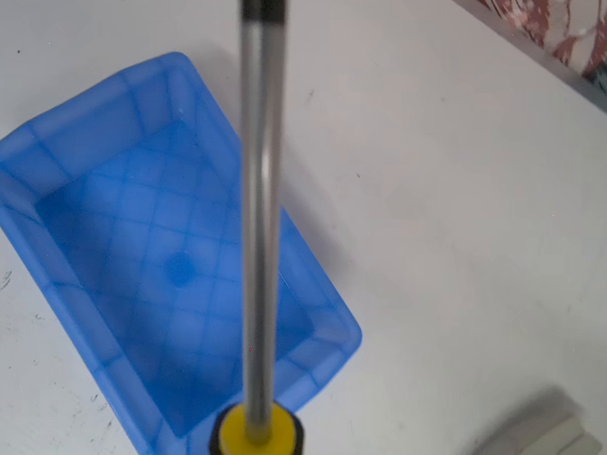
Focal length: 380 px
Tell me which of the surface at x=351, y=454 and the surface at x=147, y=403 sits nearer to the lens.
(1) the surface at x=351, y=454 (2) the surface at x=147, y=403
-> 2
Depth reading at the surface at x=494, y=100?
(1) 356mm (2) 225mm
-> 1
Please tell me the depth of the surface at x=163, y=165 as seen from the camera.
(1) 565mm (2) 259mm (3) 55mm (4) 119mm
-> 2
